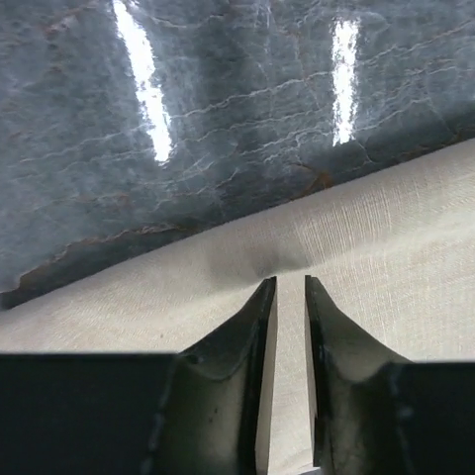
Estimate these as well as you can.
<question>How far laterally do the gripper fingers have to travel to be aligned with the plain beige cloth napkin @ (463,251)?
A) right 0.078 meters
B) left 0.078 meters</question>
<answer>A</answer>
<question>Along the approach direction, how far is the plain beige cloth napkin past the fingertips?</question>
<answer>0.026 meters</answer>
